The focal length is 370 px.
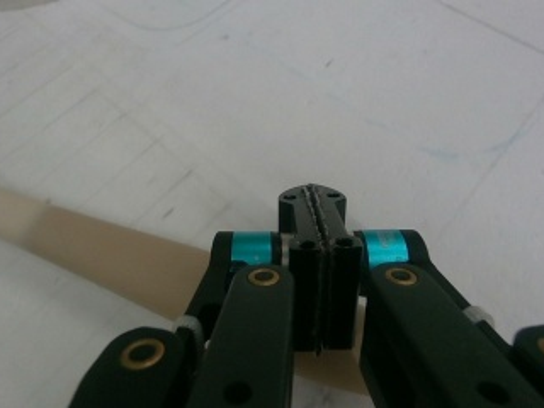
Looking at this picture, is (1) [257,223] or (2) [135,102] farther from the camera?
(2) [135,102]

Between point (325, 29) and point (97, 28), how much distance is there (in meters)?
0.104

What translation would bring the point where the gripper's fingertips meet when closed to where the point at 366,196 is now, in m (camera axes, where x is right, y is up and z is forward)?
(0.024, 0.009, 0.015)

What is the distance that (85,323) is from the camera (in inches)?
4.43

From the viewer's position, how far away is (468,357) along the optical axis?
5.1 centimetres

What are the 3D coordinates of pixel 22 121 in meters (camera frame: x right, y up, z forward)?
(-0.100, 0.033, 0.146)

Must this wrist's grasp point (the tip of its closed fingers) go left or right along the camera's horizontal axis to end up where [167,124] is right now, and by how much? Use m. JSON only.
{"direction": "left", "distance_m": 0.049}

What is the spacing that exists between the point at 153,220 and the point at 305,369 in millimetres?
70

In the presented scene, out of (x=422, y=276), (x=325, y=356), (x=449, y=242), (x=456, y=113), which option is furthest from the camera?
(x=456, y=113)

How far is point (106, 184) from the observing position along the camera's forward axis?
133mm

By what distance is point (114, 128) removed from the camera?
143 millimetres

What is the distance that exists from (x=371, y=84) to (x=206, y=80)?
2.64 inches

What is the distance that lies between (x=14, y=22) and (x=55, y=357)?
0.155 metres

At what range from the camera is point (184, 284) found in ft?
0.325

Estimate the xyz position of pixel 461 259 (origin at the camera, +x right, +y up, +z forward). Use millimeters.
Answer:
(60, -18, 117)

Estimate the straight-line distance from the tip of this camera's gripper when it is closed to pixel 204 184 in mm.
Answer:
40

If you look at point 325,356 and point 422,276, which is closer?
point 422,276

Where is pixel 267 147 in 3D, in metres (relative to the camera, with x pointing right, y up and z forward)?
(-0.002, 0.021, 0.137)

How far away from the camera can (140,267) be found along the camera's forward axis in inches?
4.69

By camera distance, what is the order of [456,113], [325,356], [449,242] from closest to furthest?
1. [325,356]
2. [449,242]
3. [456,113]

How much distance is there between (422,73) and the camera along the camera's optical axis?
5.88 inches

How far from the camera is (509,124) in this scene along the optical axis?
0.138m

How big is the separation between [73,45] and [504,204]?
18.6 cm

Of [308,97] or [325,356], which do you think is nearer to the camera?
[325,356]

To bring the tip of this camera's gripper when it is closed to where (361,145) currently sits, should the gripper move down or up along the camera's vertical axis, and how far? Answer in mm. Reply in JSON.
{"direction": "up", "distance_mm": 28}

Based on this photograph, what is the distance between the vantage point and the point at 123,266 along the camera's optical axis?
0.120 metres

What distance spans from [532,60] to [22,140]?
20.7 cm
